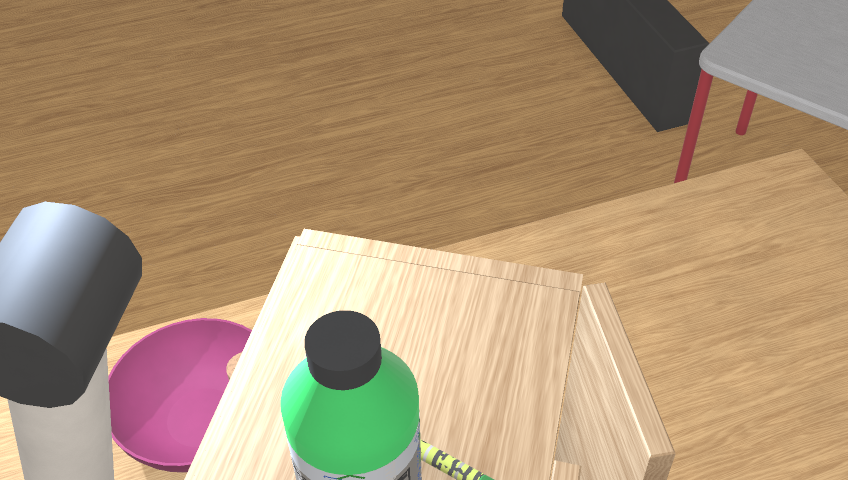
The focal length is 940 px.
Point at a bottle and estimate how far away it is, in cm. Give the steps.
Pixel: (351, 405)
Endpoints: (282, 395), (418, 395)
Span in pixels = 418 − 282 = 136 px
Actual span ≈ 5.7 cm
Distance = focal length × actual span / span in pixels = 940 × 5.7 / 136 = 39.4 cm
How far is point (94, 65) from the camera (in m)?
2.80
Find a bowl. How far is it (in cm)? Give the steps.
Pixel: (172, 390)
Endpoints: (132, 457), (195, 319)
Span in pixels = √((195 − 132)² + (457 − 319)²) = 152 px
Actual span ≈ 17.1 cm
Distance = focal length × actual span / span in pixels = 940 × 17.1 / 152 = 105.8 cm
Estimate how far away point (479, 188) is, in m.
2.41
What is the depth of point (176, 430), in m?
1.05
